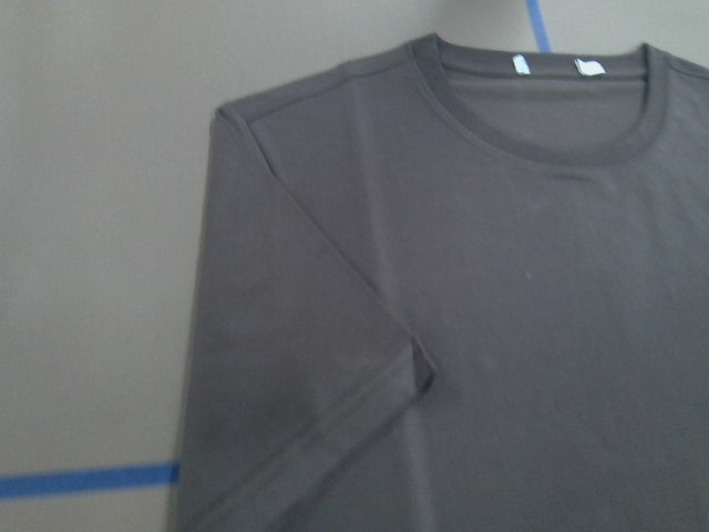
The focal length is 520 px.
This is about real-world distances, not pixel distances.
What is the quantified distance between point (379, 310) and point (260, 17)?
0.726 ft

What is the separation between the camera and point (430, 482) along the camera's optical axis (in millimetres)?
253

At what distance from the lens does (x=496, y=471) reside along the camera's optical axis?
259 millimetres

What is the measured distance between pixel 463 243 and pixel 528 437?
11.3cm

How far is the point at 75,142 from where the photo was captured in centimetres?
29.5

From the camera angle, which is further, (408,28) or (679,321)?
(408,28)

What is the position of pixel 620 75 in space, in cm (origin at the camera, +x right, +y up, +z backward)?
(19.8, 14.4, -38.3)

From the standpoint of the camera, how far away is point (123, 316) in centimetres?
26.2

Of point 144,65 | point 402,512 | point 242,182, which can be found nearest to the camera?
point 402,512

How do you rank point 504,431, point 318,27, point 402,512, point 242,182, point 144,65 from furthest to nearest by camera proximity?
1. point 318,27
2. point 144,65
3. point 242,182
4. point 504,431
5. point 402,512

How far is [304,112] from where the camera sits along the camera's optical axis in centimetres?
32.7

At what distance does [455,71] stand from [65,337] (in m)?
0.293

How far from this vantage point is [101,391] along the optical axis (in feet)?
0.810

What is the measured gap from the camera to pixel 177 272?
275 millimetres

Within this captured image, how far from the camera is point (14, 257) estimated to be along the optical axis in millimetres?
265

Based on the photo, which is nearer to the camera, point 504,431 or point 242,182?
point 504,431

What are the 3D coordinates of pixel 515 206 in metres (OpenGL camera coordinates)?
(0.101, 0.039, -0.323)

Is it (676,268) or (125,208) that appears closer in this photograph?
(125,208)

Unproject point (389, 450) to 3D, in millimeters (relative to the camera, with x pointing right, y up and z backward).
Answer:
(17, -90, -255)

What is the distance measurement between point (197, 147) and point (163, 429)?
0.525 ft

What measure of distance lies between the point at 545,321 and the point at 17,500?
10.88 inches

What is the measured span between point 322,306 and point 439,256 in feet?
0.247

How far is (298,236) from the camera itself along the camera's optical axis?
29.3cm
